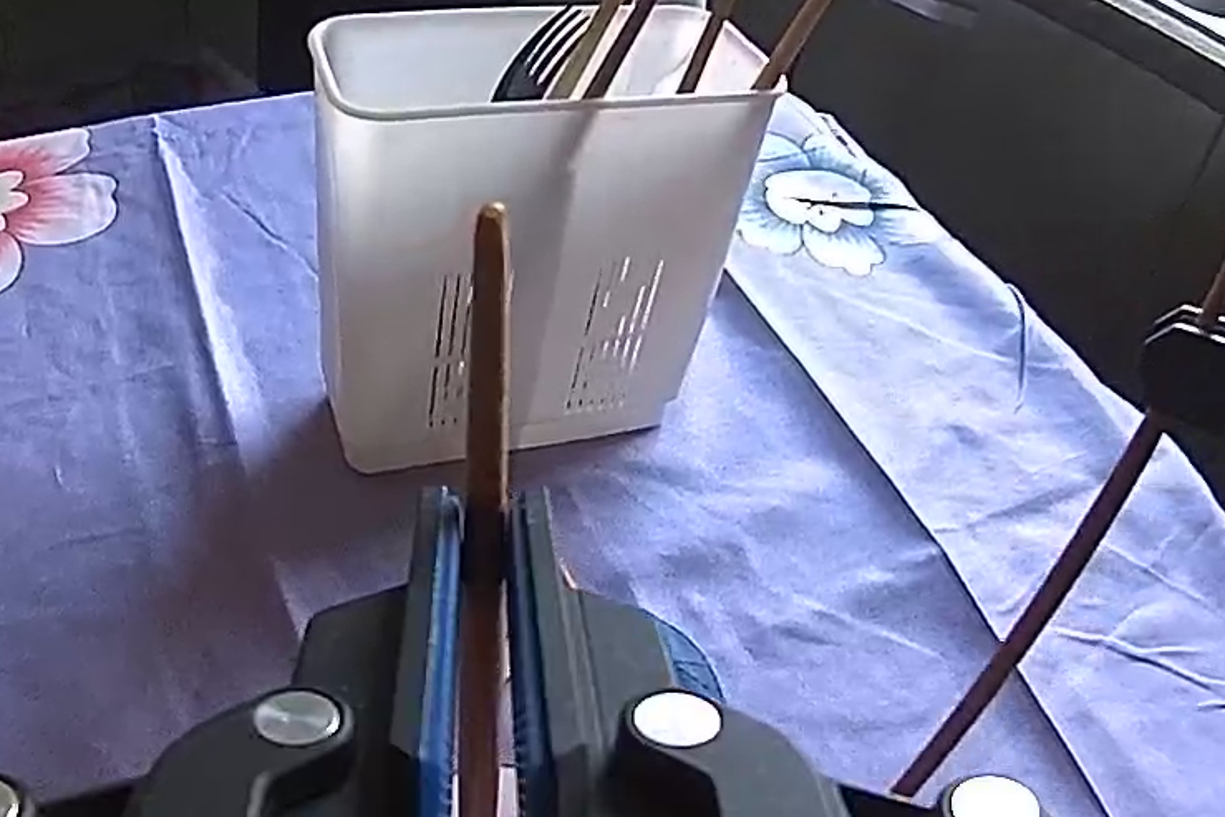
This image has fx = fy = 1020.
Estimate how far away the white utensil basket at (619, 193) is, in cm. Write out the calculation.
Real size ≈ 13.8 cm
Edges: (319, 244), (731, 229)
Size in the image = √((731 − 319)² + (244 − 229)²) = 412 px
Depth = focal length × real size / size in the image = 1020 × 13.8 / 412 = 34.2 cm
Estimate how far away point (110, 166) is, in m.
0.518
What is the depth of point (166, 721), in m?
0.286
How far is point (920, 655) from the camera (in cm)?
32.9
